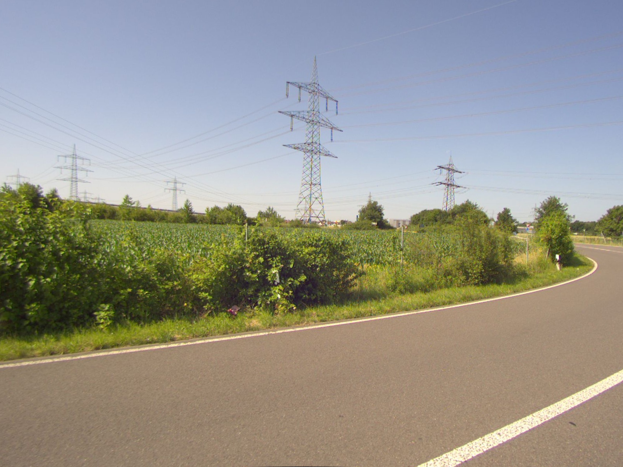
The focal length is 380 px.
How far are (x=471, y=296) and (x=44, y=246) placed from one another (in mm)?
10147

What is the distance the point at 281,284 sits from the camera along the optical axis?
8196mm

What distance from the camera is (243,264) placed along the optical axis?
807cm

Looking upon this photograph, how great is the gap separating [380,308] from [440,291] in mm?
3287

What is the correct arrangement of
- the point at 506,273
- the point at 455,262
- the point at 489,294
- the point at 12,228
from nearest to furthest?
the point at 12,228, the point at 489,294, the point at 455,262, the point at 506,273

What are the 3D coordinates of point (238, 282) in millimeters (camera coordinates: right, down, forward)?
(-1590, 1014, 8260)

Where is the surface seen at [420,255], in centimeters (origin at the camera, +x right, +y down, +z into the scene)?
(407, 80, 1439)

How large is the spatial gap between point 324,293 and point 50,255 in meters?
5.61

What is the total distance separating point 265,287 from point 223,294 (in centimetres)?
89

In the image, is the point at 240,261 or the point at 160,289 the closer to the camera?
the point at 160,289

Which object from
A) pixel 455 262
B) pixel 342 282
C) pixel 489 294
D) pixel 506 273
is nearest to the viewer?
pixel 342 282

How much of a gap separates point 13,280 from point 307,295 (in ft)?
18.4

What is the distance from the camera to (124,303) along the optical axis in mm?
6984

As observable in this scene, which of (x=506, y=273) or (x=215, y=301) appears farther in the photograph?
(x=506, y=273)

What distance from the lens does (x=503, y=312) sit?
8.37 m

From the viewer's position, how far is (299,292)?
8.76 metres

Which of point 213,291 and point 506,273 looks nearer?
point 213,291

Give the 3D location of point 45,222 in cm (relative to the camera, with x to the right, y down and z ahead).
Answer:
(-453, -19, 646)

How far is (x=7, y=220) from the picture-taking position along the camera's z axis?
239 inches

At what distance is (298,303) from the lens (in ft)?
28.8

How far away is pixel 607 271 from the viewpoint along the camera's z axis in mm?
19006

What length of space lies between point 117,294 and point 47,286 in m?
1.06

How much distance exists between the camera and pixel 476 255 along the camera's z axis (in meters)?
13.6
